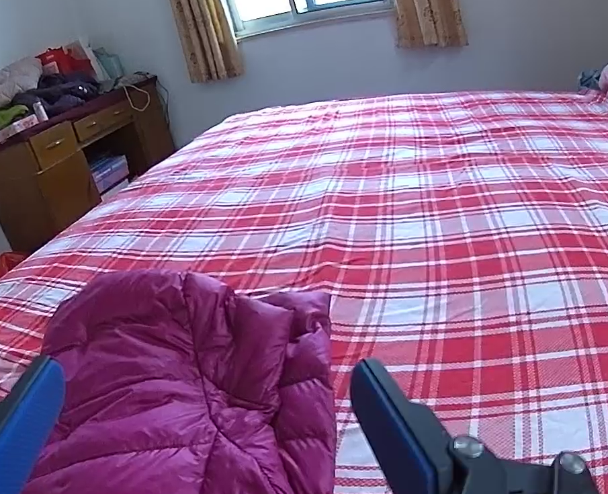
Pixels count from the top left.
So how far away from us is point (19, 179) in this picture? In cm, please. 162.8 centimetres, roughly.
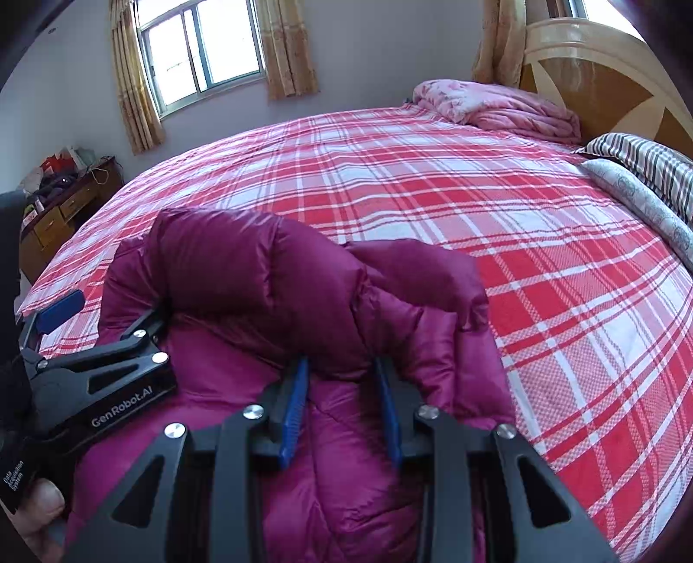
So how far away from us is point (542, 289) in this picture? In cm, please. 16.0 centimetres, roughly.
